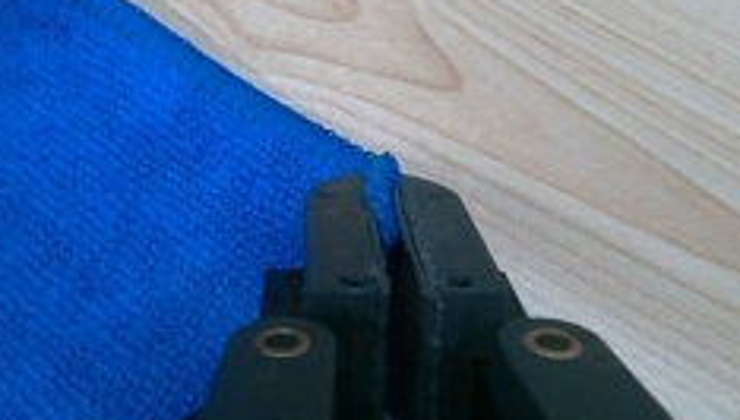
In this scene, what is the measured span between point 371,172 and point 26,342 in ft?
0.179

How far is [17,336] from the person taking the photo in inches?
3.65

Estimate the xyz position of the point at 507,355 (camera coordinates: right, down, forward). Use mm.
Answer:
(13, 14, 68)

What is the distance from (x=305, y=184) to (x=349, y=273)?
0.027 meters

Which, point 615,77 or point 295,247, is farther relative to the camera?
point 615,77

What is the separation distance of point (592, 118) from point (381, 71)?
0.128 feet

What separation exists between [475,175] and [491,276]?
1.85 inches

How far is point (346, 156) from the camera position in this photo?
106 mm

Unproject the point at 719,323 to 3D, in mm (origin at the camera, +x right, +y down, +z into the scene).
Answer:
(54, 18, 112)

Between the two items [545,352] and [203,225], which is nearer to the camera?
[545,352]

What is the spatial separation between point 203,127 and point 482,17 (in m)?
0.061

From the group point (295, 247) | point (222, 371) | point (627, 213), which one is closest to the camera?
point (222, 371)

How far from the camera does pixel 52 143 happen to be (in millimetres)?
107

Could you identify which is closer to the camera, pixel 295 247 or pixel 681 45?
pixel 295 247

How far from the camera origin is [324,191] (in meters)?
0.093

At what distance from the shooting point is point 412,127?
126mm

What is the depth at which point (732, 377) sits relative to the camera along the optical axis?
10.9 cm

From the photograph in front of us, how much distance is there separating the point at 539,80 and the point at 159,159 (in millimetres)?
70

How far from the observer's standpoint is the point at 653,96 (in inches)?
4.97

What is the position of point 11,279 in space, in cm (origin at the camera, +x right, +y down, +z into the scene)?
(-5.2, 1.0, 9.6)

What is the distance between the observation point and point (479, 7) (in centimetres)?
13.4

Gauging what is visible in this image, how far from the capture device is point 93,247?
0.318ft

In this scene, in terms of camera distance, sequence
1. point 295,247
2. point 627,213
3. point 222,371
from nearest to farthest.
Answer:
point 222,371 → point 295,247 → point 627,213
